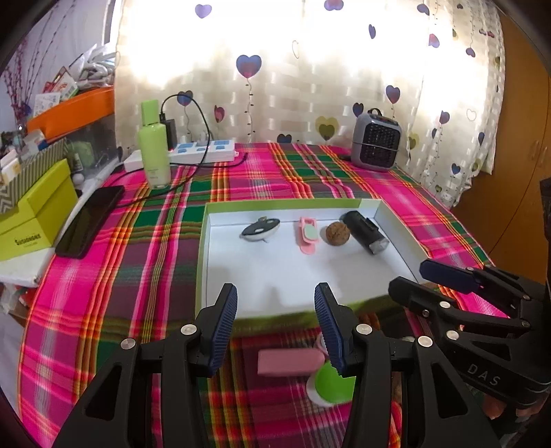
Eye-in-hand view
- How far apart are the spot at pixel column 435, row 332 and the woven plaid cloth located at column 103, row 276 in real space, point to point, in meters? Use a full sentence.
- The Euclidean distance from the spot at pixel column 435, row 332 to the woven plaid cloth located at column 103, row 276 measures 0.300 meters.
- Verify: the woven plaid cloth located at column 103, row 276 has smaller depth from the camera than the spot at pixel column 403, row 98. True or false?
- True
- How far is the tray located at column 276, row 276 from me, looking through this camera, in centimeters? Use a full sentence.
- Along the camera's viewing axis, the tray located at column 276, row 276 is 20.9 centimeters out.
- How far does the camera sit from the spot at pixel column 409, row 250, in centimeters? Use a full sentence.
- Looking through the camera, the spot at pixel column 409, row 250 is about 22.3 centimeters away.
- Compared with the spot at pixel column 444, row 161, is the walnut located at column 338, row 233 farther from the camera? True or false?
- False
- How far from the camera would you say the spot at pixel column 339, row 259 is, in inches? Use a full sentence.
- The spot at pixel column 339, row 259 sits 9.1 inches from the camera.
